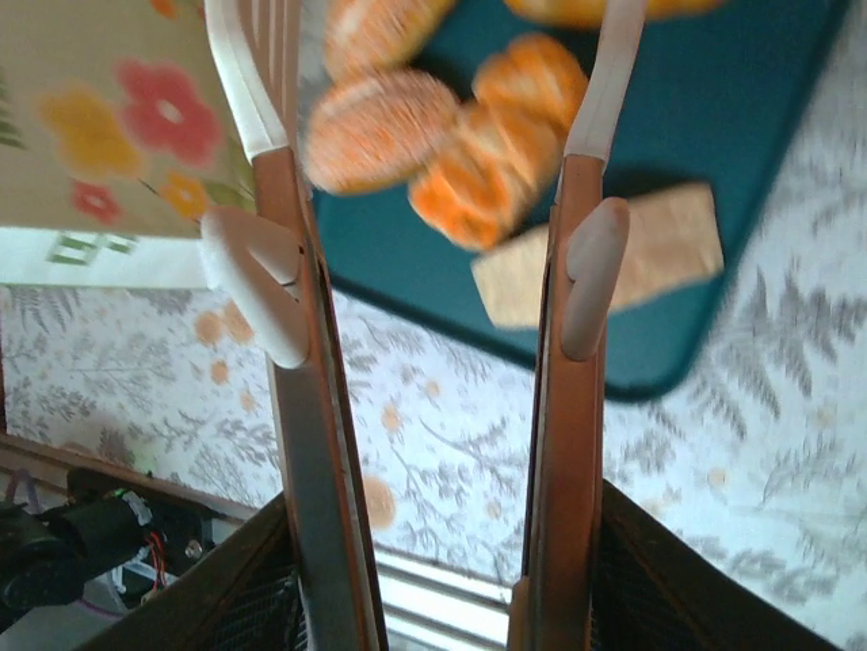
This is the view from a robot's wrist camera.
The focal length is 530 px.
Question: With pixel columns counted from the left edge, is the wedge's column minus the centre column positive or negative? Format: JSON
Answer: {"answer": "positive"}

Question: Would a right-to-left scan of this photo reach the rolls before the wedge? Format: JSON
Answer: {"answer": "no"}

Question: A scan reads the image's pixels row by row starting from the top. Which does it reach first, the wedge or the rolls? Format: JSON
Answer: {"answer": "the rolls"}

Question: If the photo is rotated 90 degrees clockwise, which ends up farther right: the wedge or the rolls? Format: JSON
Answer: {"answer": "the rolls"}

